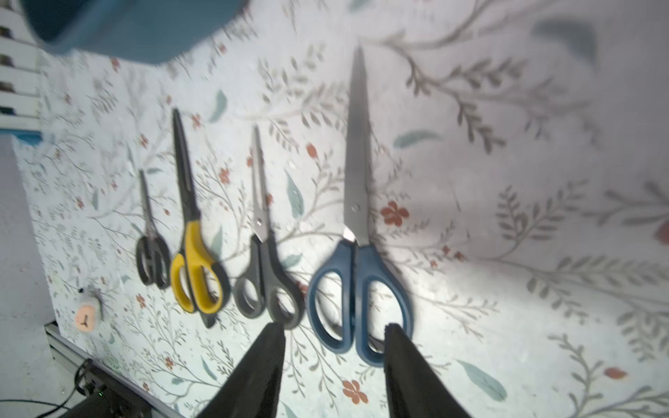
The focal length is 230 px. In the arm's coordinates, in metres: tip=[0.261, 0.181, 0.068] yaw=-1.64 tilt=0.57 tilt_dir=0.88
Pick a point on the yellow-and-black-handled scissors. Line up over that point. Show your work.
Yellow-and-black-handled scissors: at (193, 258)
Spot straight below the gripper: (369, 287)
Gap right in the image ~ -0.160 m
Gap up in the image ~ -0.010 m, ignoring height (the point only appears above the landing spot because of the viewpoint)
Image right, in the arm's axes = (cos(yaw), sin(yaw)) = (cos(-1.64), sin(-1.64)) = (-0.069, -0.998)
Image up, in the arm's axes = (-sin(yaw), cos(yaw)) = (0.998, -0.069)
Move = gap right * image right + gap up * image up = -0.160 * (-0.069, -0.998) + (-0.010) * (0.998, -0.069) = (0.001, 0.160) m
Goal = tip + move = (0.261, 0.181) + (0.001, 0.160) = (0.262, 0.341) m
Length of the move = sqrt(0.001**2 + 0.160**2) = 0.160 m
Lined up before moving (within 0.02 m)? 0.160 >= 0.02, so no
